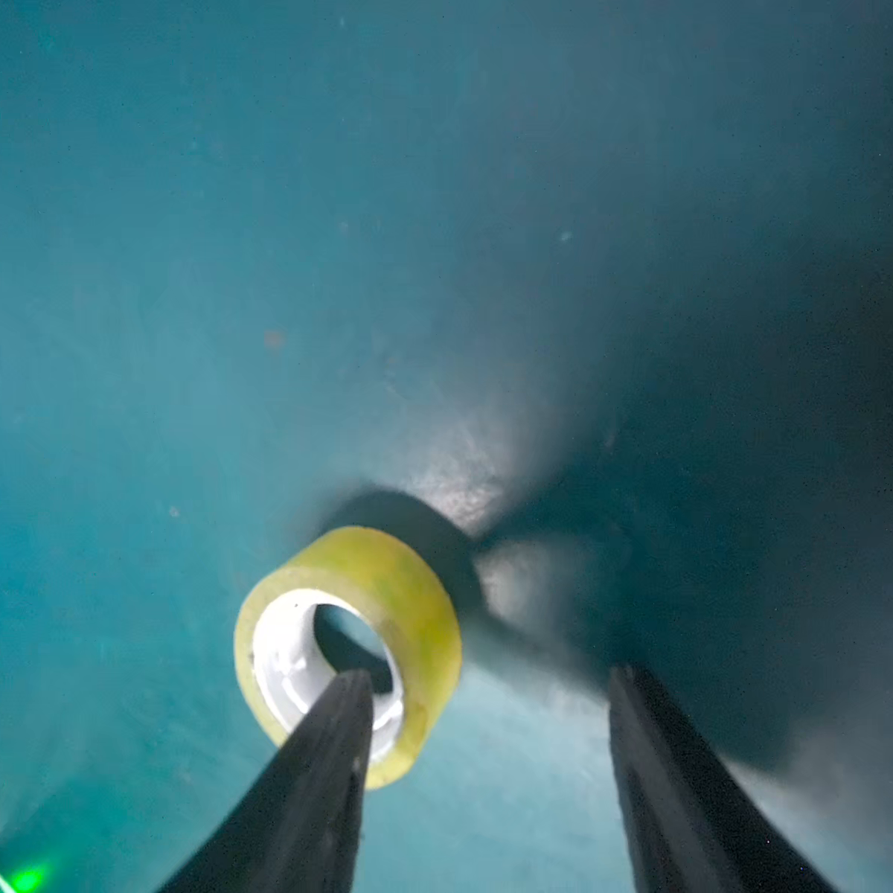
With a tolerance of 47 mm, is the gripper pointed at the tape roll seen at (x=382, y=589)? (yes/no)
yes

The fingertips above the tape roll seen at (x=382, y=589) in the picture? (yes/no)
no

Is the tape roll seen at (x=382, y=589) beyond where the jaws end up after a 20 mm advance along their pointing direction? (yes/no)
no

